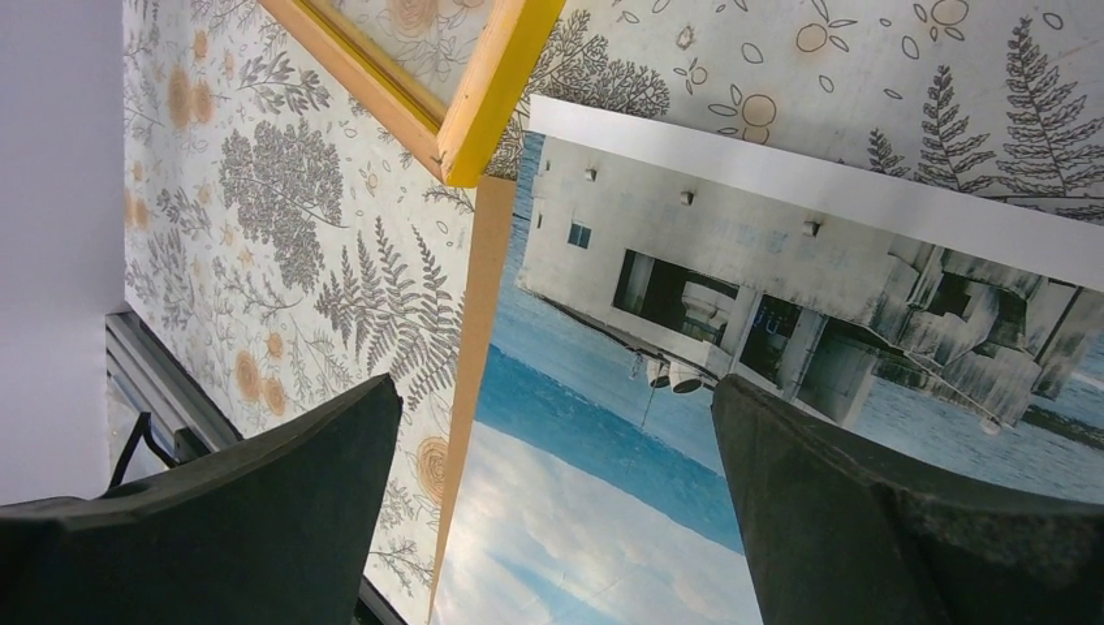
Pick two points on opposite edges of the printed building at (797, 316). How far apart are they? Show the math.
Actual size ≈ 17.2 cm
Edge pixels: (529, 241), (1060, 390)
Apparent size = √((1060 − 529)² + (390 − 241)²) = 552 px
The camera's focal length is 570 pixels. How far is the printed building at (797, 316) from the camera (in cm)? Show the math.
Depth = focal length × actual size ÷ apparent size = 570 × 17.2 ÷ 552 = 17.8 cm
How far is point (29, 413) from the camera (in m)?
0.600
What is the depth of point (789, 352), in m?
0.177
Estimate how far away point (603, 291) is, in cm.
21.5
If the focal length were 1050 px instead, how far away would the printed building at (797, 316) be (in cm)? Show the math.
Depth = focal length × actual size ÷ apparent size = 1050 × 17.2 ÷ 552 = 32.7 cm
